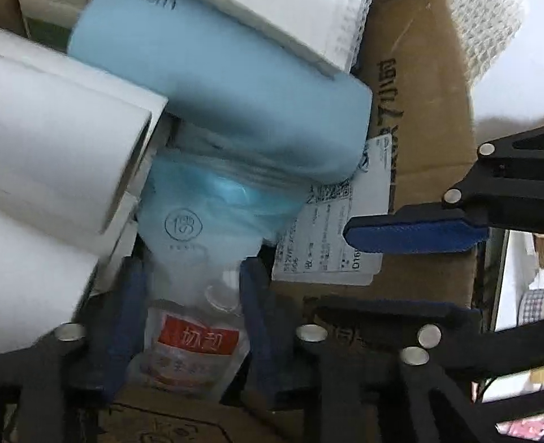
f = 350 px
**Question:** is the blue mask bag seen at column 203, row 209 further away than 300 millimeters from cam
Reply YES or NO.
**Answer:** NO

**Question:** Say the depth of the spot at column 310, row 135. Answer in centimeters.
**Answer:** roughly 16.9 centimeters

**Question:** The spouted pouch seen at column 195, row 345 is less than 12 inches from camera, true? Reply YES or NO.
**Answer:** YES

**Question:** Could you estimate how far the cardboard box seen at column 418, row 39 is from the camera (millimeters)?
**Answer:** roughly 179 millimeters

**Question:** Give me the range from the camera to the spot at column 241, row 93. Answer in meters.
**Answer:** roughly 0.146 meters

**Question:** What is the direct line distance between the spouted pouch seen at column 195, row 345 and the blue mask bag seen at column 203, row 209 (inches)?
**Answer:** roughly 3.0 inches

